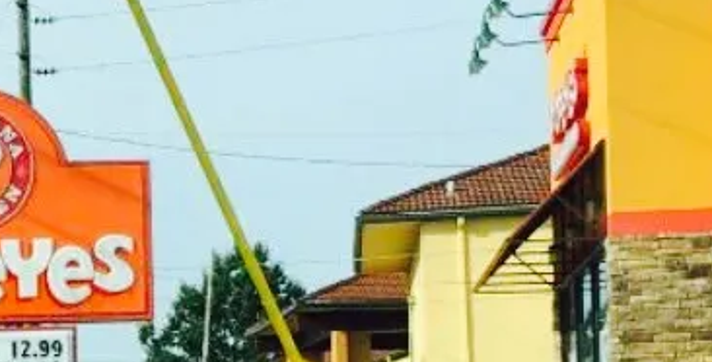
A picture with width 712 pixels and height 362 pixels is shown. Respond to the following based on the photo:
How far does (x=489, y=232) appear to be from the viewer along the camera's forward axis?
4334 centimetres

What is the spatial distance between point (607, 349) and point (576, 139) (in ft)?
7.82

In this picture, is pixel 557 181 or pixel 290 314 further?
pixel 290 314

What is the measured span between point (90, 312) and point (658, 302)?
6.59 metres

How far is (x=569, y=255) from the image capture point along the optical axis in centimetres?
2762

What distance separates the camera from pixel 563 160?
86.3 feet

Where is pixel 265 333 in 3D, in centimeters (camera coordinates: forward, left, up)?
(5167, 191, -322)

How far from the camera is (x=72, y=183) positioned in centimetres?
2666

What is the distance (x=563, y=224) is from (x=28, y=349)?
6161 millimetres

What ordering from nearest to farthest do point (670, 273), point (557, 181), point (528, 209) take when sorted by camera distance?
point (670, 273) → point (557, 181) → point (528, 209)

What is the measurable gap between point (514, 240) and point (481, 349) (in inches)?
661

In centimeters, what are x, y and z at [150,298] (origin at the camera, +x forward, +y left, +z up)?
(2637, 221, -127)

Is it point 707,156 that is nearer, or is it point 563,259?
point 707,156

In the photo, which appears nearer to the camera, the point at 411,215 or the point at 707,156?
the point at 707,156

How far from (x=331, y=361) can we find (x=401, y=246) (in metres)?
6.13

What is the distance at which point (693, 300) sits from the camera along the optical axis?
74.7ft

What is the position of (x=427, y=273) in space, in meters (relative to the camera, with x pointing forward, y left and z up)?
(43.11, -1.24, -1.62)

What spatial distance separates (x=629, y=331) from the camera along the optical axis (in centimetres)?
2296

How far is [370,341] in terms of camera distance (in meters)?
53.5

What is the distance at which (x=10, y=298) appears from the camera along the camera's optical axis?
26.3 m

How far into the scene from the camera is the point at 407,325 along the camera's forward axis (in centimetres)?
4874

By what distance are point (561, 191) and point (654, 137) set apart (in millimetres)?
3407

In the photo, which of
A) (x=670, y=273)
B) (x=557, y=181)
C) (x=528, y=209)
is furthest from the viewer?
(x=528, y=209)
